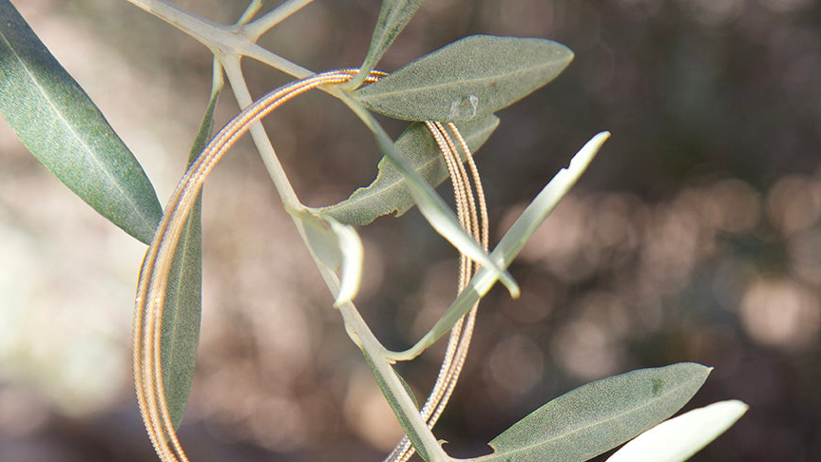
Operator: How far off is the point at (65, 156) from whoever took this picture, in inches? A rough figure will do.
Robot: Close to 8 inches.
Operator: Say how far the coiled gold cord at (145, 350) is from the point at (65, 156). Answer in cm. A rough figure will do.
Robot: Estimated: 3 centimetres.
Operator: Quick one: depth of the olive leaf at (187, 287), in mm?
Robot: Maybe 205 millimetres.
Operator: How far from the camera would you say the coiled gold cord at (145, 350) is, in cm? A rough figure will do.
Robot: 19 centimetres.
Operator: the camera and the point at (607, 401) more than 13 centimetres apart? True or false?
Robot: True
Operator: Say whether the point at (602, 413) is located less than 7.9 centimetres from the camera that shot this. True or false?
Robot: False
